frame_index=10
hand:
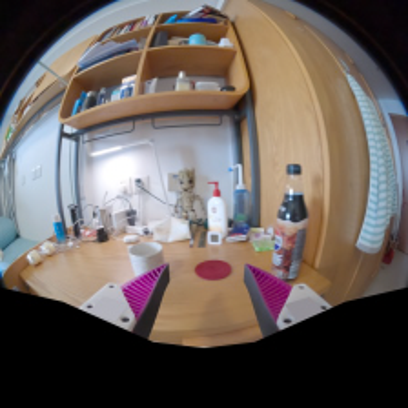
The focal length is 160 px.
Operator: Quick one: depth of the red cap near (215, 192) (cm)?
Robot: 55.2 cm
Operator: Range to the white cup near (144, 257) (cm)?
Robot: 29.9 cm
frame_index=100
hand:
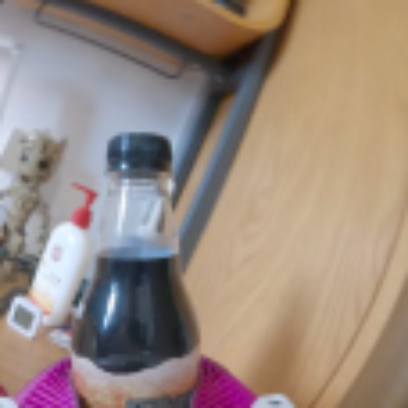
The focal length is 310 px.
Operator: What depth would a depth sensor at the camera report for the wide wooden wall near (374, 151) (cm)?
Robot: 25.1 cm
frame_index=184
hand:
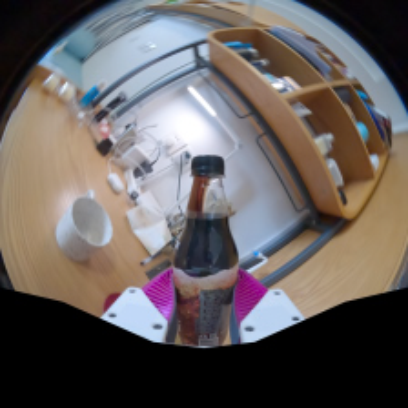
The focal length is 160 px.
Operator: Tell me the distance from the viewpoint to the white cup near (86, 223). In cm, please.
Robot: 21.2 cm
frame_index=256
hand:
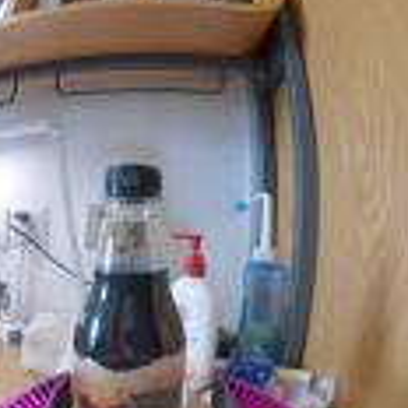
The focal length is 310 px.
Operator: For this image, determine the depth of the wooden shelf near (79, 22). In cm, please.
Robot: 38.3 cm
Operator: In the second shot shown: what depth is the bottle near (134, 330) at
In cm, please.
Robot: 9.4 cm
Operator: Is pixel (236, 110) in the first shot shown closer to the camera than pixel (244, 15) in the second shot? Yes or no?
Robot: no
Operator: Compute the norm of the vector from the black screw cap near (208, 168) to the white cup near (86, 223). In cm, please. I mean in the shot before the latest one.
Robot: 23.7 cm
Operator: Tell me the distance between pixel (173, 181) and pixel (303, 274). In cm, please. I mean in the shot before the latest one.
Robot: 56.5 cm
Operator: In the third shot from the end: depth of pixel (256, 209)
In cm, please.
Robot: 39.9 cm
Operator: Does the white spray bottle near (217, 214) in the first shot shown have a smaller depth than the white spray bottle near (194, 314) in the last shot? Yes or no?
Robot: no
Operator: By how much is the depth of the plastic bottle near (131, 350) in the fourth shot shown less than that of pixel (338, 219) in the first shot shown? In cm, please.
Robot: 14.6 cm
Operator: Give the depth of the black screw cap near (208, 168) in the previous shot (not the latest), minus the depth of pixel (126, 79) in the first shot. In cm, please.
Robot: -32.6 cm
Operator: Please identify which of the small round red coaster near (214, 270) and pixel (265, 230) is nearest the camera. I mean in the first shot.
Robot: the small round red coaster near (214, 270)
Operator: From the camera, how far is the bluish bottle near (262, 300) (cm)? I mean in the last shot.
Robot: 42.2 cm
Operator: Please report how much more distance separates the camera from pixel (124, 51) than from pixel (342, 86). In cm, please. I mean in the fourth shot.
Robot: 15.0 cm
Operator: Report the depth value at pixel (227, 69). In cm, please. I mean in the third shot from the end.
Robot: 58.8 cm
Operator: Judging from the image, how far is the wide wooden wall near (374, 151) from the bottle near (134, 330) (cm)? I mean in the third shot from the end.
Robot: 25.6 cm
